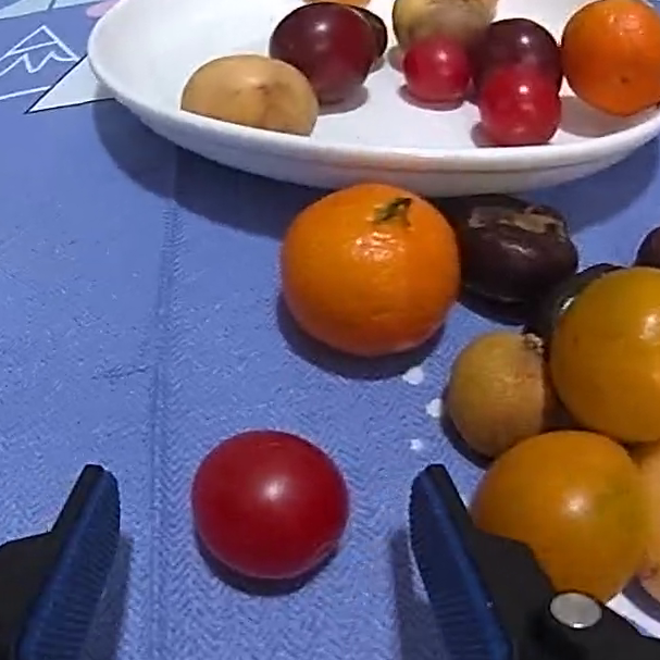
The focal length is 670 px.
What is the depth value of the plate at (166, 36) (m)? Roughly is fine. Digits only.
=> 0.30
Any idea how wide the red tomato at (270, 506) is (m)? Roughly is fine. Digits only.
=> 0.03
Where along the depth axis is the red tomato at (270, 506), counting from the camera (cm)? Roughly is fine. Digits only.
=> 12
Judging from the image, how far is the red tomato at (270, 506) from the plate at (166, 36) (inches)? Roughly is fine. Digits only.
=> 10
